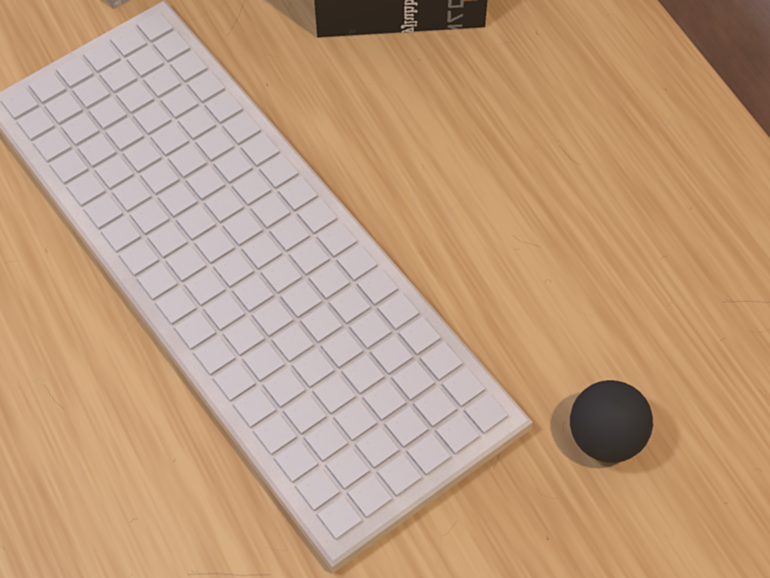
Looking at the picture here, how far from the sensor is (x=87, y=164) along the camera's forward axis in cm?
81.7

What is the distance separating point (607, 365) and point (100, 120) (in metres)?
0.327

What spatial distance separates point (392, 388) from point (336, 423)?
0.035m

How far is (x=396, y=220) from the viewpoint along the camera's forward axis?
2.670 ft

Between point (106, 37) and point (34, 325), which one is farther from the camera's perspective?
point (106, 37)

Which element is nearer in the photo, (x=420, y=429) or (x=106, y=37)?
(x=420, y=429)

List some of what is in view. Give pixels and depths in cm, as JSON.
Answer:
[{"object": "keyboard", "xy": [258, 283], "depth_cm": 77.5}]

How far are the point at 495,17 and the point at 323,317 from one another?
0.802 feet

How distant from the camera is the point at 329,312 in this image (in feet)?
2.513

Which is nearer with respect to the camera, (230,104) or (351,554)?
(351,554)

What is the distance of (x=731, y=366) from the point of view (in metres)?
0.767

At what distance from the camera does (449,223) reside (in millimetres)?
813

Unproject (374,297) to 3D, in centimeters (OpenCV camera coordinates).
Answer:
(-0.6, 0.5, 77.0)

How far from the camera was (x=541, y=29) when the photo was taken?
2.888 feet

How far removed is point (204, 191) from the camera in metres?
0.804

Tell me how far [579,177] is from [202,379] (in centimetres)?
25.2

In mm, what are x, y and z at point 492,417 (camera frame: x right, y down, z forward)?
(56, 67, 736)

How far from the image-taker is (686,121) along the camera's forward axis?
0.846 meters
